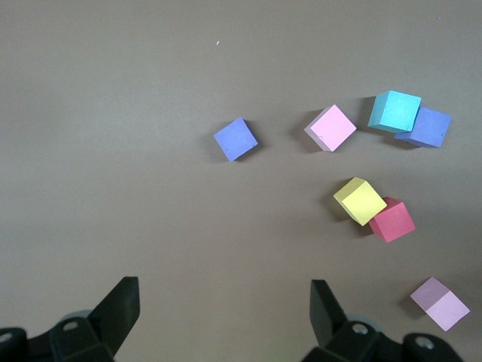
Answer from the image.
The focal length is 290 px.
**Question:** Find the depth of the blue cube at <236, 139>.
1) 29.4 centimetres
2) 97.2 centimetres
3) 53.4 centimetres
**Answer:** 3) 53.4 centimetres

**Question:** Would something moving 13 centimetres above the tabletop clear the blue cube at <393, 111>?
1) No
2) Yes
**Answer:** 2) Yes

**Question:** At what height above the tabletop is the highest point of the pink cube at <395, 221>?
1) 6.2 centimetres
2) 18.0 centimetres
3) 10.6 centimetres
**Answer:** 1) 6.2 centimetres

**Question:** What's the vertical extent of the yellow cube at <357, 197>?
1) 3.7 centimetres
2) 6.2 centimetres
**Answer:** 2) 6.2 centimetres

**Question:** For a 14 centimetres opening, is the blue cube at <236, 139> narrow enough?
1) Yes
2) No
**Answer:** 1) Yes

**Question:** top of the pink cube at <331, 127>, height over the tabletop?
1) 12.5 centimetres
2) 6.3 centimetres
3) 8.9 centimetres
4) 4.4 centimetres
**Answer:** 2) 6.3 centimetres

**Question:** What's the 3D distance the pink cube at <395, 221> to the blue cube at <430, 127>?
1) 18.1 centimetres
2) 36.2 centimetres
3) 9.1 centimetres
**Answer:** 1) 18.1 centimetres

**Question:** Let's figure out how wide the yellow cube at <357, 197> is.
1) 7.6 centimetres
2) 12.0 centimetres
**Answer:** 1) 7.6 centimetres

